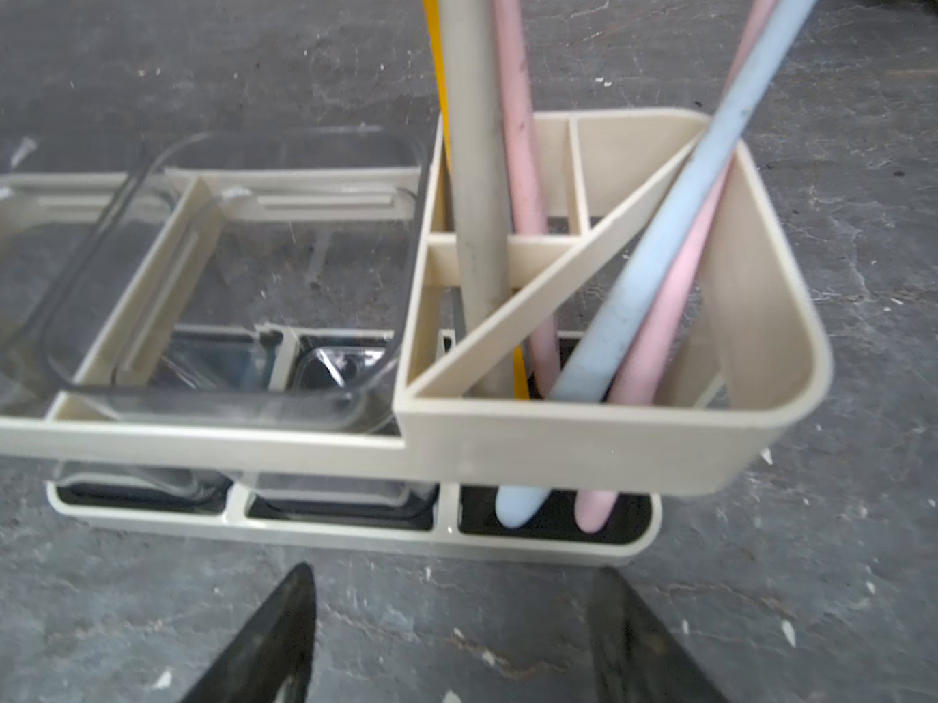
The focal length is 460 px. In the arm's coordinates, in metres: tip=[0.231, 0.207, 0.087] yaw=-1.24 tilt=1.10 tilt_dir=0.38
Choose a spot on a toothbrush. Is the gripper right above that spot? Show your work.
Toothbrush: pixel (636, 297)
Going straight down, the gripper lands at: (480, 625)
Error right in the image: about 0.039 m
Error up in the image: about 0.045 m
Image right, in the arm's axes = (cos(yaw), sin(yaw)) = (cos(-1.24), sin(-1.24)) = (0.325, -0.946)
Image up, in the arm's axes = (-sin(yaw), cos(yaw)) = (0.946, 0.325)
Move = error right * image right + error up * image up = 0.039 * (0.325, -0.946) + 0.045 * (0.946, 0.325) = (0.055, -0.022) m
Goal = tip + move = (0.231, 0.207) + (0.055, -0.022) = (0.286, 0.185) m
Length of the move = sqrt(0.055^2 + (-0.022)^2) = 0.059 m
Lined up (within 0.02 m)? 0.059 >= 0.02, so no
